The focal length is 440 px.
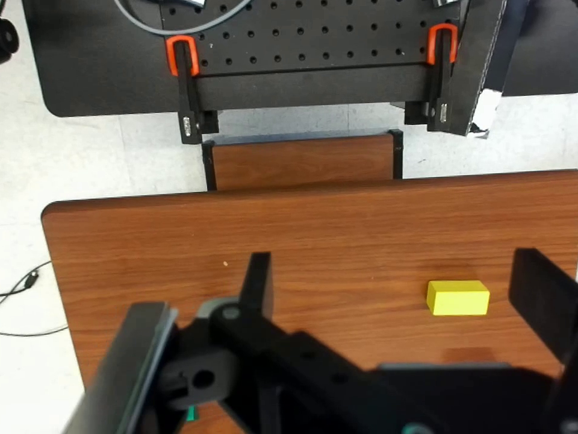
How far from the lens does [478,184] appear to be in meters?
0.470

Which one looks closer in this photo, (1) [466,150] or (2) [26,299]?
(1) [466,150]

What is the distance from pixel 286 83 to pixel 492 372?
41.9 cm

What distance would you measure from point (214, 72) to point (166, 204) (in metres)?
0.149

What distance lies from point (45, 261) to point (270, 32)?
3.958 ft

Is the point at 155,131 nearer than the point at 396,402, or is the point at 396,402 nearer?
the point at 396,402

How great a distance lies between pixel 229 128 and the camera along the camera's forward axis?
1.231 meters

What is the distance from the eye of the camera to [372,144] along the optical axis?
1.174 metres

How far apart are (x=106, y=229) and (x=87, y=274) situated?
61mm

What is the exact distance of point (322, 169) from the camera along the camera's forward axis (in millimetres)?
1195

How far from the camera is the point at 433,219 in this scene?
0.480 meters

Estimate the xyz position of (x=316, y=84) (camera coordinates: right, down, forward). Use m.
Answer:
(0.030, -0.141, 0.467)

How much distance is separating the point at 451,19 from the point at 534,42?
3.54 inches

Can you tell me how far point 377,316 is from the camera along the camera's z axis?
0.521m

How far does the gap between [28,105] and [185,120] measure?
99.1 cm

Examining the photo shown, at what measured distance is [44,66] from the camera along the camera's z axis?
47.5cm

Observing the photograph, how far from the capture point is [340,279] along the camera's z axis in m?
0.506

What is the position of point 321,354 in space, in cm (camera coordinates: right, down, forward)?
(0.7, 2.8, 9.0)

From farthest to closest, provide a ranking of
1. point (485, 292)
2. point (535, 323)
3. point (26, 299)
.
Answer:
1. point (26, 299)
2. point (485, 292)
3. point (535, 323)

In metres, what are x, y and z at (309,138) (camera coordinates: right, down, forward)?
(0.056, -0.212, 1.199)

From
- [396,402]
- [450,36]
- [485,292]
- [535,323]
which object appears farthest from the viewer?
[485,292]

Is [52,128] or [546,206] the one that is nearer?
[546,206]

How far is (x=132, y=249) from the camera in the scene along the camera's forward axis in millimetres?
503
